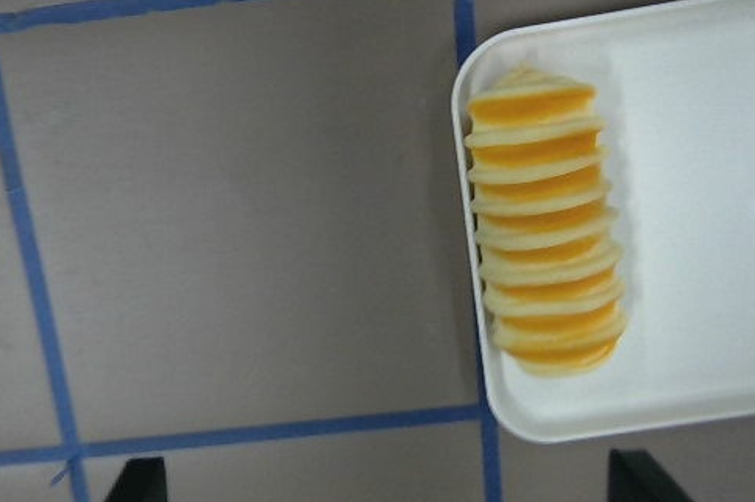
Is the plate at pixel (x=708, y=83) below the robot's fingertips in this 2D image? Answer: No.
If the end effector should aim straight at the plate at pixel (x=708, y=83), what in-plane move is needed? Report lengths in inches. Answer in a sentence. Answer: Move 6.9 inches to the right and 3.8 inches up to align with the plate at pixel (x=708, y=83).
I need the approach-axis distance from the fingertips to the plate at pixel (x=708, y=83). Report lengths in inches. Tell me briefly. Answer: 8.3 inches more.
